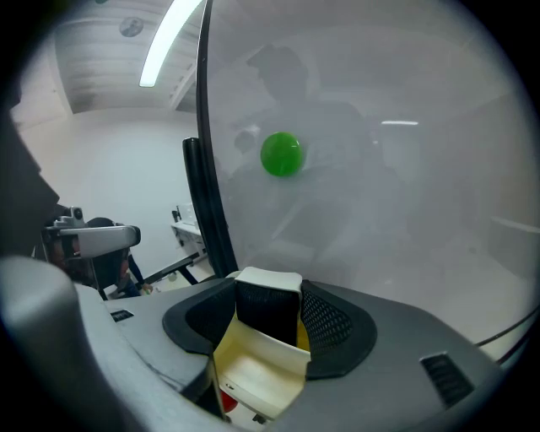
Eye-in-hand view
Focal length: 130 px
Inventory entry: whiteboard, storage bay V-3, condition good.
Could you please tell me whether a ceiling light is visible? Yes, it is.
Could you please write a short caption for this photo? A wide-angle view from a gripper facing a glossy whiteboard with a round green object on it.
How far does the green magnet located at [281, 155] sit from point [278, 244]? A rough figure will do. 73 mm
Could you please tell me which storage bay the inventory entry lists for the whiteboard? The whiteboard is listed under storage bay V-3.
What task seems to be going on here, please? The gripper seems to be approaching the board, perhaps to pick up or place a round magnet.
